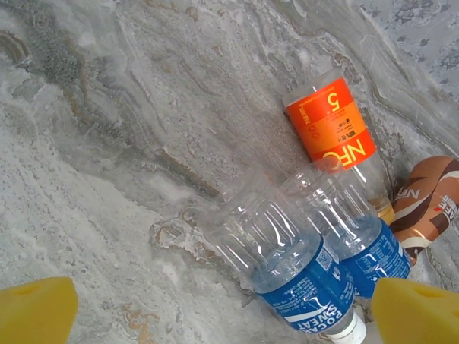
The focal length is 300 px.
If you cropped inward from the right edge of this photo, which would be cut off first, the brown bottle seen at 428,197 or the blue-labelled bottle seen at 299,281?
Answer:
the brown bottle
As the camera sees it, on which side, left or right, is the brown bottle seen at 428,197 free to be touched without a sideways swipe also catching the orange bottle seen at 330,125?
Answer:
right
Suppose a laser rangefinder on the camera measures both. Which reflection returns later, the brown bottle seen at 428,197 or the blue-labelled bottle seen at 299,281?
Answer:
the brown bottle
If y increases upward from the bottom of the image, is the y of the brown bottle seen at 428,197 minus the y of the orange bottle seen at 330,125 positive or negative?
Answer:
negative
If a vertical line through the gripper splits the frame and I delete the piece holding the orange bottle seen at 330,125, is it the left or right piece that gets deleted?
Answer:
right
